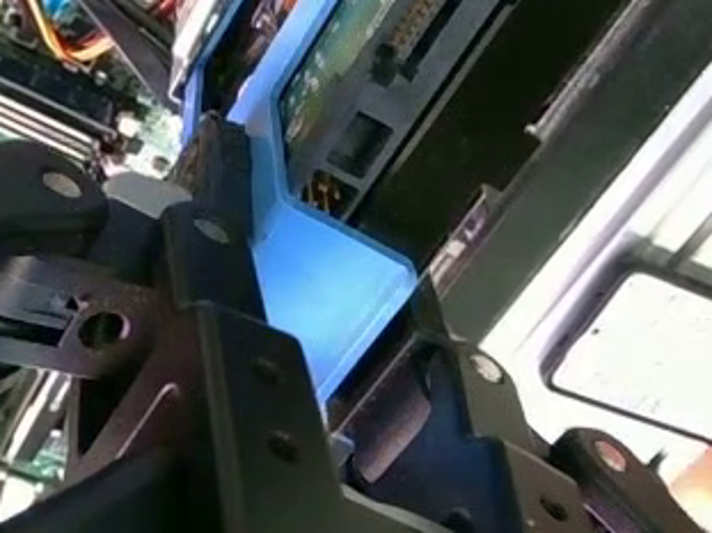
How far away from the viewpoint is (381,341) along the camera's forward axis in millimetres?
147

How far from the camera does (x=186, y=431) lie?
0.274ft

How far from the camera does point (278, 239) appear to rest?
0.458 feet

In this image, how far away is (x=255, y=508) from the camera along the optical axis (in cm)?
7.3

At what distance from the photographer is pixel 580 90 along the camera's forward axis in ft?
0.71

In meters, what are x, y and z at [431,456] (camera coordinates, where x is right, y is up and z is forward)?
(0.009, -0.024, 0.117)

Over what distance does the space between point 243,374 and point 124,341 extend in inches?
1.24

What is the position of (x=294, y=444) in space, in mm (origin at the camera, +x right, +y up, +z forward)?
(-6, -16, 83)

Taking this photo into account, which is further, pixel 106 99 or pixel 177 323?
pixel 106 99

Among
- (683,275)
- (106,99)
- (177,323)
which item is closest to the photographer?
(177,323)

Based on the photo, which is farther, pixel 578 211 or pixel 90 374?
pixel 578 211

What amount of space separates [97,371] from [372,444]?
0.04 m

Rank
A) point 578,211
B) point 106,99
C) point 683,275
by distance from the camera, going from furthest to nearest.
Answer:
point 683,275 > point 106,99 > point 578,211

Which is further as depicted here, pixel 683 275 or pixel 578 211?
pixel 683 275

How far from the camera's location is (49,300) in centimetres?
10.6

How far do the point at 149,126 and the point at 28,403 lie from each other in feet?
0.40

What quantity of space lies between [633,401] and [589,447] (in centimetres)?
37.7

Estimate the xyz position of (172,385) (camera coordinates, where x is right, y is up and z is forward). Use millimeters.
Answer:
(-19, -12, 91)

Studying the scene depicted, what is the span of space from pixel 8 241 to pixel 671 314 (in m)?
0.41

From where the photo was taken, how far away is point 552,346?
1.542 ft

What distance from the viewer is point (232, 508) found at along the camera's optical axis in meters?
0.07

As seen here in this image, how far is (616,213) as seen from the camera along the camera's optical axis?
439mm
